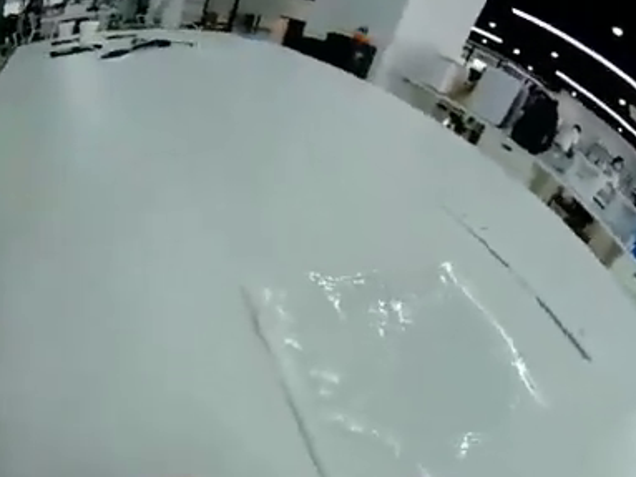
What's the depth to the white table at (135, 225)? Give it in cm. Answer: 24 centimetres
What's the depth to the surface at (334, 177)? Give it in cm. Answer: 42 centimetres
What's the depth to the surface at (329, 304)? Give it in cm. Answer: 25 centimetres
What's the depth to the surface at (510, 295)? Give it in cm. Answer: 36 centimetres
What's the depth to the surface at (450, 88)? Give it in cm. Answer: 243 centimetres
